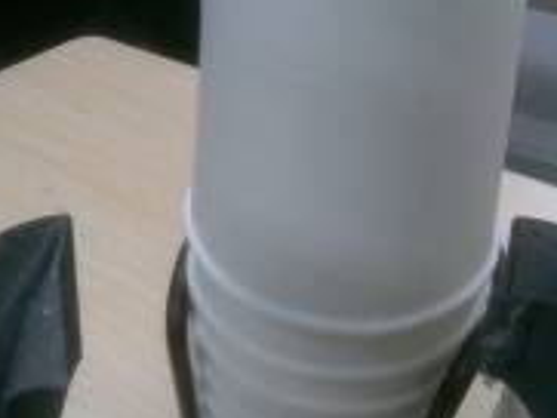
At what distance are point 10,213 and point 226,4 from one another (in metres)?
0.34

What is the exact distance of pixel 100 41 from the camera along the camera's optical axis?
656 millimetres

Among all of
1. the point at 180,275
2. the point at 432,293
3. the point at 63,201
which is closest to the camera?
the point at 432,293

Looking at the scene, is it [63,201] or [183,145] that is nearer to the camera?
[63,201]

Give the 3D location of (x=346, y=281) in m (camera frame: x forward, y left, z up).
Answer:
(0.158, -0.015, -0.017)

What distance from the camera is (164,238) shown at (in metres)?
0.42

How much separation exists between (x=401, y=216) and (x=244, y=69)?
1.85 inches

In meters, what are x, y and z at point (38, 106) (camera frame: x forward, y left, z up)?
(0.553, 0.204, 0.087)

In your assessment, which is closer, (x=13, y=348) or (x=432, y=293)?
(x=13, y=348)

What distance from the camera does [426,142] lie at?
0.14 metres

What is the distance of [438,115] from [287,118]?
1.20 inches

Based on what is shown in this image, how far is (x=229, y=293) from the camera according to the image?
0.572 ft

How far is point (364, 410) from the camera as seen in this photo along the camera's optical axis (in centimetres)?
18.0

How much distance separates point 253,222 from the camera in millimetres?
159

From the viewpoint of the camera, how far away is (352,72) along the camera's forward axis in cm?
13.2

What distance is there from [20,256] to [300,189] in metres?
0.08

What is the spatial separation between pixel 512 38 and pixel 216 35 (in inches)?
2.43

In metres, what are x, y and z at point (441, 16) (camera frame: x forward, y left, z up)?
(0.127, -0.030, 0.036)

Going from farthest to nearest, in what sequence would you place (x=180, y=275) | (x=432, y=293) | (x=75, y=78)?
(x=75, y=78), (x=180, y=275), (x=432, y=293)

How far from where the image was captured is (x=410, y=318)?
0.542 feet

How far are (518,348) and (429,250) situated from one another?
60 mm

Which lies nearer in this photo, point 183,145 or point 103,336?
point 103,336

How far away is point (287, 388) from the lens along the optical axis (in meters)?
0.18
